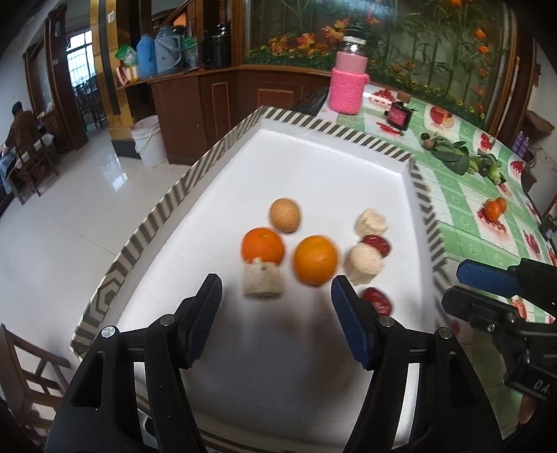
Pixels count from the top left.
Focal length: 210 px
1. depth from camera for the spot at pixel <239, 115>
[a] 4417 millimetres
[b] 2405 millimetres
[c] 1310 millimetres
c
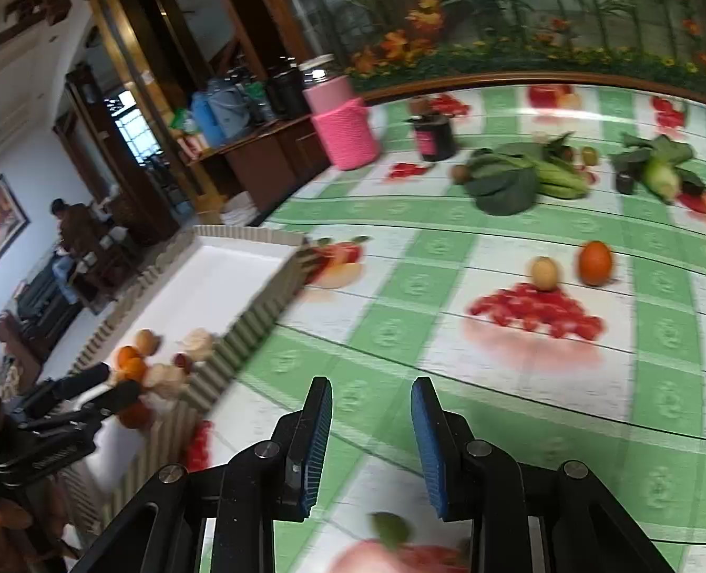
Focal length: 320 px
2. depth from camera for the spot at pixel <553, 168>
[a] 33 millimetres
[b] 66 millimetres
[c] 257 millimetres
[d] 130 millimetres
c
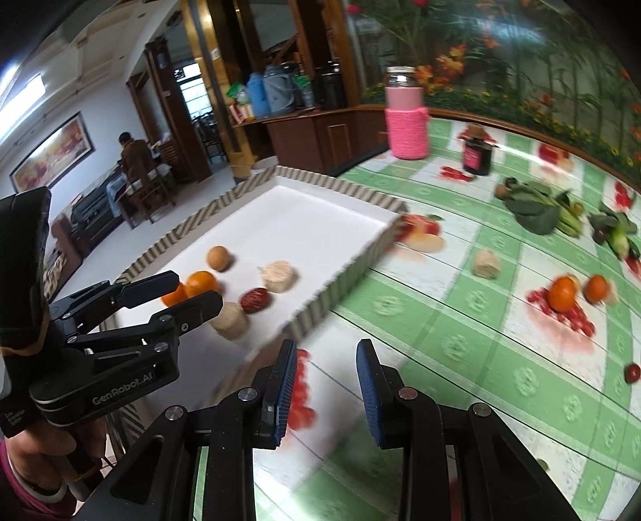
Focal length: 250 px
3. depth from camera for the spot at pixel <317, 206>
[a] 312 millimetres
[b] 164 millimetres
a
